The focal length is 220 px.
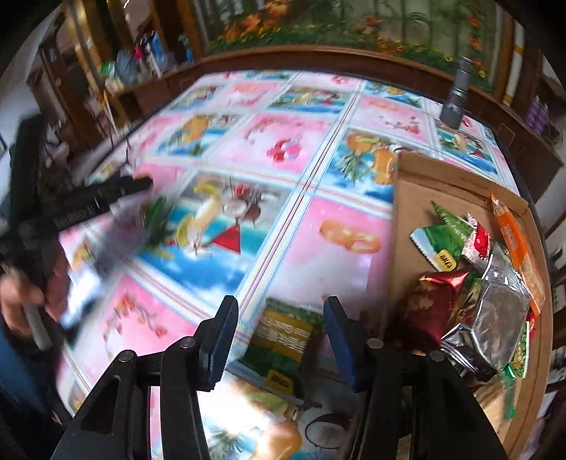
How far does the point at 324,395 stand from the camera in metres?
0.119

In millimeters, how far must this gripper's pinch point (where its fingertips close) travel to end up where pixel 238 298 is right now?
46

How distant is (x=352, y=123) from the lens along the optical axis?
269 mm

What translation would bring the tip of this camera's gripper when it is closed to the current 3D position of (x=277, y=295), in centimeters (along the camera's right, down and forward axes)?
(-0.3, 0.2, 3.0)

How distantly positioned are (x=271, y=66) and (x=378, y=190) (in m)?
1.192

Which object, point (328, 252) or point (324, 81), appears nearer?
point (328, 252)

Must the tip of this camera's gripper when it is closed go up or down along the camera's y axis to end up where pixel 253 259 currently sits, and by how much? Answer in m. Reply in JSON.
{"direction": "up", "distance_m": 0.024}

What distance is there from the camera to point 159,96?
42.67 inches

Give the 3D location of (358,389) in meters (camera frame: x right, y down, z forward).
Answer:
(0.028, 0.052, 0.061)

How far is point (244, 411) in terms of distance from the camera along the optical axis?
117mm

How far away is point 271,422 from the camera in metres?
0.112

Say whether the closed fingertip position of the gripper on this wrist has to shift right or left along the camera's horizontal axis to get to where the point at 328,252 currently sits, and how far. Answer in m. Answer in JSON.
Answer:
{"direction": "right", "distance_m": 0.039}

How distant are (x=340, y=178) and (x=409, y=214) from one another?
0.263 ft

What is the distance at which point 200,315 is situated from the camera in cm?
15.7

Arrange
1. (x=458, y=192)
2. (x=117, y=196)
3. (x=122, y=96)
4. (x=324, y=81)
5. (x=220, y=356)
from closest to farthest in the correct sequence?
1. (x=220, y=356)
2. (x=117, y=196)
3. (x=458, y=192)
4. (x=324, y=81)
5. (x=122, y=96)

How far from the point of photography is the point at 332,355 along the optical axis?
0.133 metres

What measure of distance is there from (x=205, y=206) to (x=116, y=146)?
1.241ft

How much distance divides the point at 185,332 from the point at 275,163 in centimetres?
19.4

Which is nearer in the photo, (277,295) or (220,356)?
(220,356)

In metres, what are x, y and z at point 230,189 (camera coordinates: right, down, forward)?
(-0.052, -0.059, 0.222)

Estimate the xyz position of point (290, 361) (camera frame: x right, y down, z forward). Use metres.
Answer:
(0.007, 0.081, 0.134)

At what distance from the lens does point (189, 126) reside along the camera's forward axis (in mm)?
326

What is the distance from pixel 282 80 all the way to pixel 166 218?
0.400 meters

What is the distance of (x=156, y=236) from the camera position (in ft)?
0.667

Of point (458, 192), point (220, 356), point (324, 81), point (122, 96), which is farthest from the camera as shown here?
point (122, 96)

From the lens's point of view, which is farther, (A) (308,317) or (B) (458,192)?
(B) (458,192)

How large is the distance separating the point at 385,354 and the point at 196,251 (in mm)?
171
